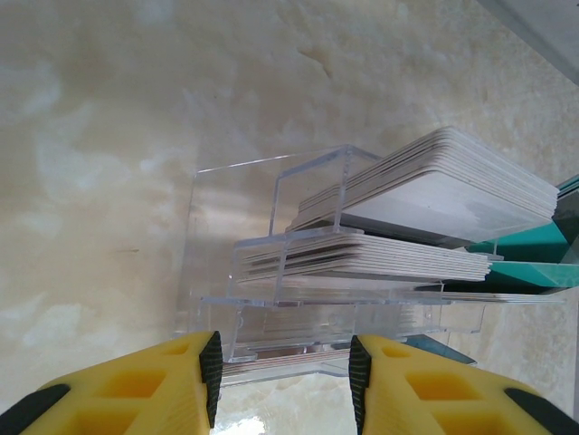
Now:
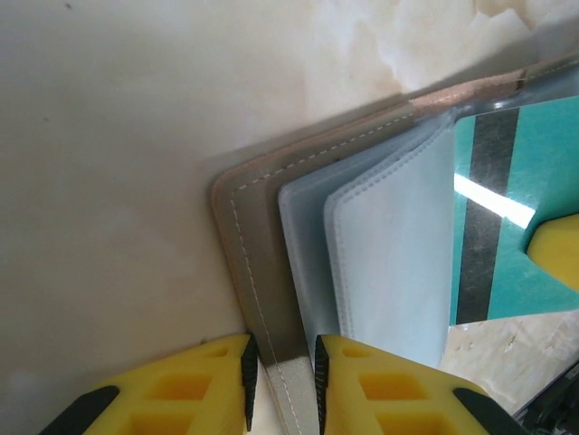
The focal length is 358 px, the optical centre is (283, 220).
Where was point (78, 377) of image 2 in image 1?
out of view
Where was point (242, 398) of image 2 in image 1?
on the gripper
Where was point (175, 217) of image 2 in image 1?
out of view
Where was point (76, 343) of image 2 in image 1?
out of view
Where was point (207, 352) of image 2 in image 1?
on the gripper
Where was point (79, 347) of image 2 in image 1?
out of view
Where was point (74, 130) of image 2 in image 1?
out of view
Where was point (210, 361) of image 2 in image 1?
on the gripper
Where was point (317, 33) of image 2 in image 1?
out of view
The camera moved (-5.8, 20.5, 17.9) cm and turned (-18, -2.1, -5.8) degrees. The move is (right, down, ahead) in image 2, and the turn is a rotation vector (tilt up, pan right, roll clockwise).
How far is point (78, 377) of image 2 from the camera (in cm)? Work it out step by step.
Match in image 1: out of view, so can't triangulate
Depth ≈ 6.9 cm
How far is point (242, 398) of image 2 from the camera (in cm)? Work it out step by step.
Match in image 1: it moves with the camera, so can't triangulate
Depth ≈ 7.3 cm
